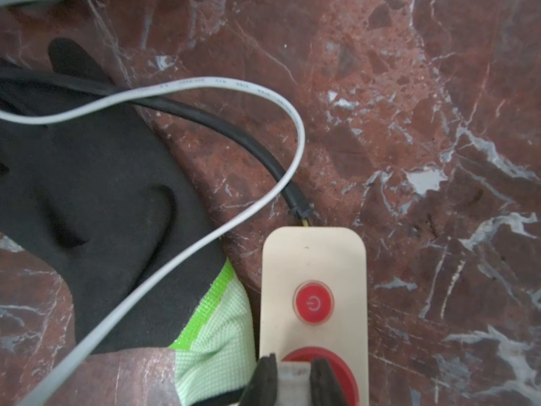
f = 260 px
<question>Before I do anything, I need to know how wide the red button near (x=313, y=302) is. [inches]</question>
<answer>That'd be about 0.7 in.</answer>
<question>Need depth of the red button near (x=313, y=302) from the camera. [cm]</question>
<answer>That's 10.8 cm.</answer>
